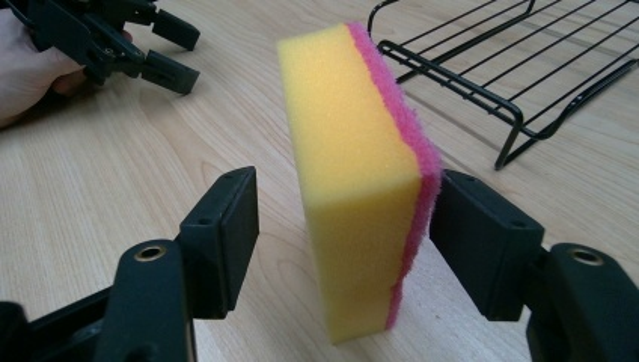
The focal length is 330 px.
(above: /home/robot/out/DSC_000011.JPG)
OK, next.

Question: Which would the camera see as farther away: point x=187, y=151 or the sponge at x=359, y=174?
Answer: point x=187, y=151

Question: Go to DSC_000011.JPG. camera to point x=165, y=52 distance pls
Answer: approximately 334 mm

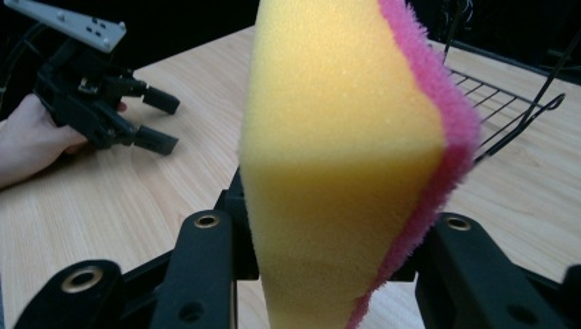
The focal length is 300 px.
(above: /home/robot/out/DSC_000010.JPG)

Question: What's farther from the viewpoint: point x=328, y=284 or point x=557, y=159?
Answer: point x=557, y=159

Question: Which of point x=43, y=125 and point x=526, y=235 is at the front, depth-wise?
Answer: point x=526, y=235

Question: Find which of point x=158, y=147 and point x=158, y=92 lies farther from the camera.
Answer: point x=158, y=92

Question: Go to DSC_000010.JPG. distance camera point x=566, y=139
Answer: approximately 301 mm

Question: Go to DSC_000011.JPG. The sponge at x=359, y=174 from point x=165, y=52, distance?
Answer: approximately 341 mm

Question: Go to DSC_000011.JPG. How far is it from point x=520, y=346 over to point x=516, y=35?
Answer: approximately 278 mm

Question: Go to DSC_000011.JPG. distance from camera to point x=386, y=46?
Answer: approximately 222 mm

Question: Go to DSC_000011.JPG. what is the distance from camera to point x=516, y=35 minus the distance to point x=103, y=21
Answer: approximately 60 mm

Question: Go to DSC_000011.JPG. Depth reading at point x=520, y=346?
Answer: approximately 139 mm

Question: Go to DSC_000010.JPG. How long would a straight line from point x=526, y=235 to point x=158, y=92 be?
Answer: approximately 397 mm

